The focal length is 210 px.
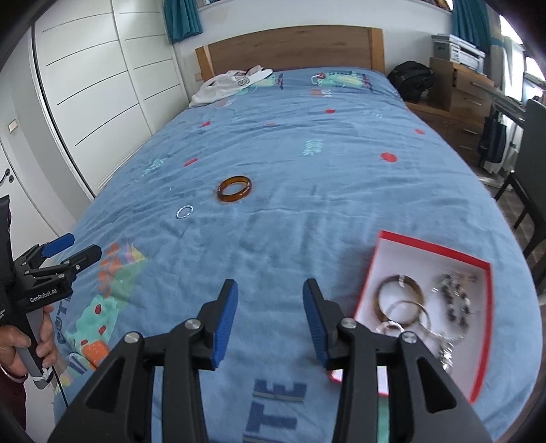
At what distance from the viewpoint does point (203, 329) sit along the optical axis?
0.073 meters

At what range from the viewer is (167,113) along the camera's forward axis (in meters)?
1.449

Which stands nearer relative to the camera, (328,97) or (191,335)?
(191,335)

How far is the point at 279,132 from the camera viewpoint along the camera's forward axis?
610 millimetres

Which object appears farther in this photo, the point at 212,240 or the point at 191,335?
the point at 212,240

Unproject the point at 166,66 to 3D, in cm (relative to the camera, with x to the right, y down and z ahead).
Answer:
(-92.9, -146.2, 127.2)

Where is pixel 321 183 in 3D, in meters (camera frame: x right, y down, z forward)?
(0.103, -0.092, 0.405)

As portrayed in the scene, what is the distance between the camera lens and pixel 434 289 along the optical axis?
0.220 metres

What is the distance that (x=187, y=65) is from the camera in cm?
142.5

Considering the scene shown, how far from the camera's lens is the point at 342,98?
32.61 inches

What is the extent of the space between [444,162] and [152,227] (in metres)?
0.762

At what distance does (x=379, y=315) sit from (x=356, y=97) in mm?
1026

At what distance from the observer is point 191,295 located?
11.48 inches

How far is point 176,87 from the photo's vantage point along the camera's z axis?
4.894 feet

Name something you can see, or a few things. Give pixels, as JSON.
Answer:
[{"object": "brown bangle", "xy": [400, 296]}]

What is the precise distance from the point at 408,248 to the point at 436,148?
47.8cm

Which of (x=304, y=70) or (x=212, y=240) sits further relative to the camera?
(x=304, y=70)

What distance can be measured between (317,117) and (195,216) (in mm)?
564
